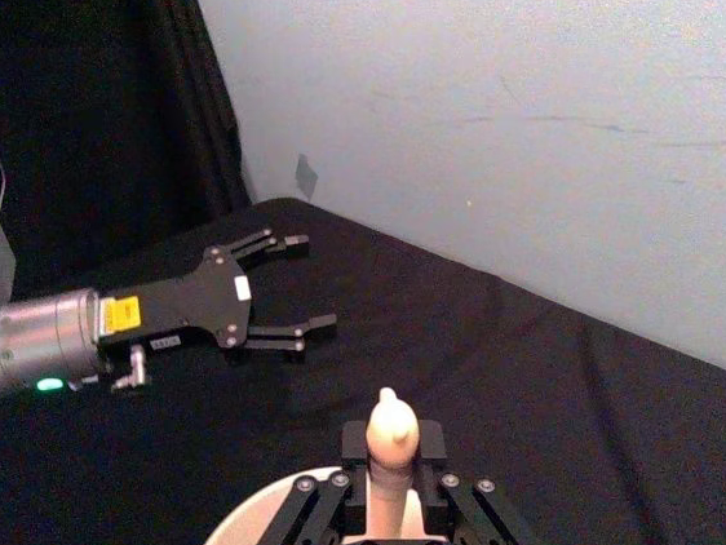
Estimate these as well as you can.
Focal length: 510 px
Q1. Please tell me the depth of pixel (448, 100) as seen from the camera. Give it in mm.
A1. Around 500 mm.

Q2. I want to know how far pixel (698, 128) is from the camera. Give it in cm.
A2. Around 34.0 cm.

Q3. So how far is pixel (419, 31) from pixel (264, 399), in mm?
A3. Around 375 mm.

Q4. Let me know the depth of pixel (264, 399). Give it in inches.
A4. Around 17.4 in.

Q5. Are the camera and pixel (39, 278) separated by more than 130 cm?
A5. No.

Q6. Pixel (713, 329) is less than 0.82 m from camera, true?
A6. Yes.

